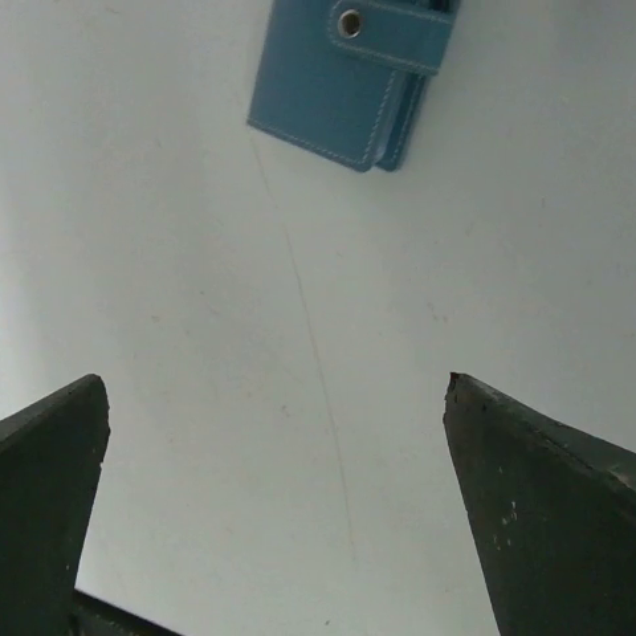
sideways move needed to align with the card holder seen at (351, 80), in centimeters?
Right by 3.0 cm
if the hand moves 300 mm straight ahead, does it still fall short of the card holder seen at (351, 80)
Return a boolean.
False
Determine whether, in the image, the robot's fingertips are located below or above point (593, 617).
Above
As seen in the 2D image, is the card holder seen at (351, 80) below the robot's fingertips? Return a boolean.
False
